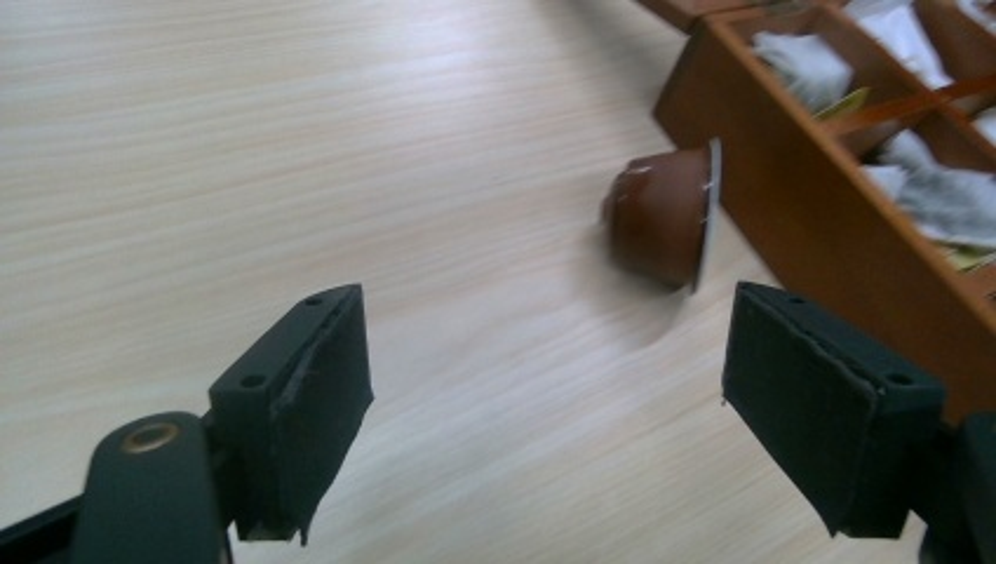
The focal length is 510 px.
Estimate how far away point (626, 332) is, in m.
0.181
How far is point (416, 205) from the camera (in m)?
0.194
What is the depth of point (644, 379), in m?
0.173
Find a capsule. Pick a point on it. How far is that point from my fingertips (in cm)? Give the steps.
Where the fingertips would meet: at (541, 316), depth ~ 11.4 cm
Capsule: at (658, 217), depth ~ 17.0 cm
Ahead = object depth - fingertip depth = 17.0 - 11.4 = 5.6 cm
Right of the fingertips ~ 4.4 cm
Down from the fingertips ~ -2.9 cm
Straight-line distance = sqrt(ahead**2 + right**2 + down**2) = sqrt(5.6**2 + 4.4**2 + (-2.9)**2) = 7.7 cm
